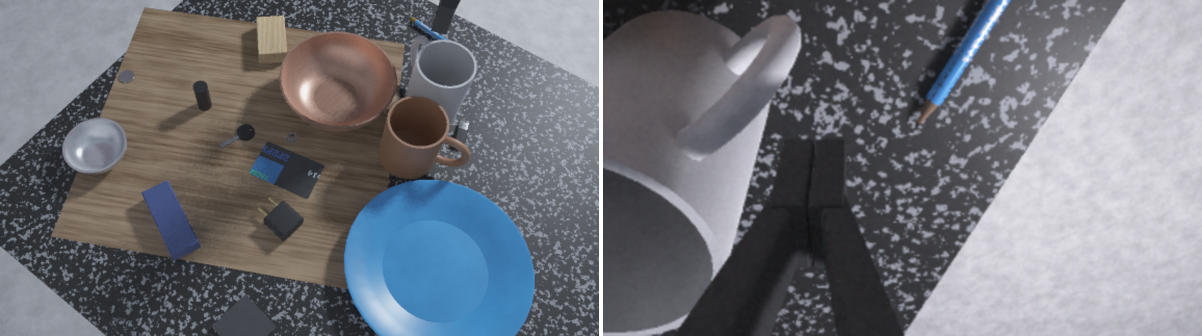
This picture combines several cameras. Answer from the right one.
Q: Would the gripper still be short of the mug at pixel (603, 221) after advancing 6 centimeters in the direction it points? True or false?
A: false
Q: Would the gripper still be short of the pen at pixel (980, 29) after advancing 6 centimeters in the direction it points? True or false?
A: true
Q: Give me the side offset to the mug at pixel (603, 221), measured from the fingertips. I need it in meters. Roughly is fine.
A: Roughly 0.09 meters to the left for the mug at pixel (603, 221).
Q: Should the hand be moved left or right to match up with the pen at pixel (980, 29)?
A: Should be right.
